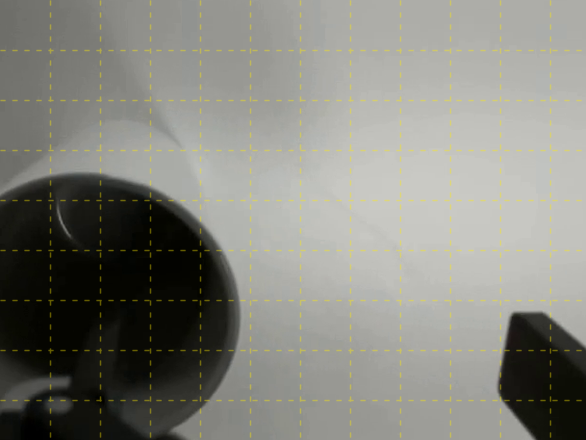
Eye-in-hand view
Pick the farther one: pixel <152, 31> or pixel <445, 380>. pixel <445, 380>
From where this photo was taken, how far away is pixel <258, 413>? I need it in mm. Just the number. 343
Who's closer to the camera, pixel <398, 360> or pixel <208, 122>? pixel <208, 122>
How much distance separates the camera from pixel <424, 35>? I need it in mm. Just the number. 305
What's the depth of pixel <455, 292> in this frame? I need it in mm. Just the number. 341
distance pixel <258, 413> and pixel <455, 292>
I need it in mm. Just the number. 110
